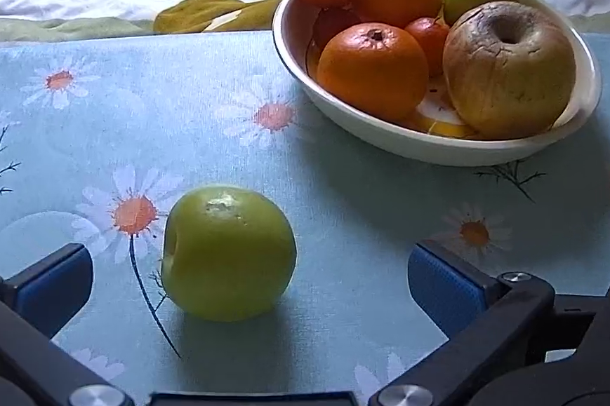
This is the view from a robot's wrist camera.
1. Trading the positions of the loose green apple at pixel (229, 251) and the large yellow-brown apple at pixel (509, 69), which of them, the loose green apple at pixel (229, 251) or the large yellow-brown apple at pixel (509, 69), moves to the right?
the loose green apple
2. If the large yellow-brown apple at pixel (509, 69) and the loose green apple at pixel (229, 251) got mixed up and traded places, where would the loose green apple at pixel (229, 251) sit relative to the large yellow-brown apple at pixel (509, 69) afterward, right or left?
right
